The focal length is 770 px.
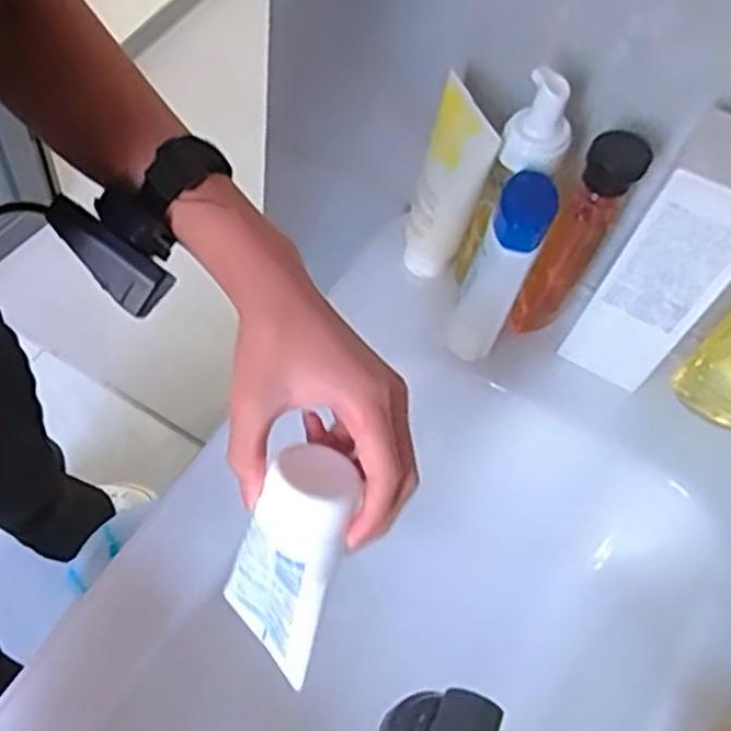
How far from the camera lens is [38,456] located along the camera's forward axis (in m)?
0.774

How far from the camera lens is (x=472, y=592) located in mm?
657

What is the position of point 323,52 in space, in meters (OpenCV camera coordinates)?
(-0.040, -0.255, 0.668)

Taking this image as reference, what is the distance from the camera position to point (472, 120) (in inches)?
22.75

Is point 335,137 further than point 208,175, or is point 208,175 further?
point 335,137

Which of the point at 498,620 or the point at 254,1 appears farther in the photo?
the point at 254,1

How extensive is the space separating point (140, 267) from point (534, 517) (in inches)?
15.86

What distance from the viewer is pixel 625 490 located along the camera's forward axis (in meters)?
0.630

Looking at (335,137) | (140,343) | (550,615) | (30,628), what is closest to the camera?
(550,615)

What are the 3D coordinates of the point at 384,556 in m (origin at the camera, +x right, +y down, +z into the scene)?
(0.013, 0.172, 0.686)

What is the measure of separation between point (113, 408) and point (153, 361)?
0.343m

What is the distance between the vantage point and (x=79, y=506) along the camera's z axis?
1212 mm

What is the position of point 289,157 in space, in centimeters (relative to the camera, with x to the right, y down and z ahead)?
(-7.9, -19.8, 76.7)

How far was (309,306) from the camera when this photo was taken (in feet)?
1.261

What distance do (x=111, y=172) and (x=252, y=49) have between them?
1.611 metres

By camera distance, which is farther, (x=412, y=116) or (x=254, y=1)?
(x=254, y=1)

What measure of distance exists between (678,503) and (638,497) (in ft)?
0.090

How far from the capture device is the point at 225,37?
1.887 meters

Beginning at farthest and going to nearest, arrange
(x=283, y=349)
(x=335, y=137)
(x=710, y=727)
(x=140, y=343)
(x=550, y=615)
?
(x=140, y=343)
(x=335, y=137)
(x=550, y=615)
(x=710, y=727)
(x=283, y=349)

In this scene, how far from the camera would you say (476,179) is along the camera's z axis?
0.602 metres

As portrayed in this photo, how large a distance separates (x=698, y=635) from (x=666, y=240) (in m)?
0.277

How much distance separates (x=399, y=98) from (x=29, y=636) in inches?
36.31

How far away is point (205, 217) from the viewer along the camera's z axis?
389 mm
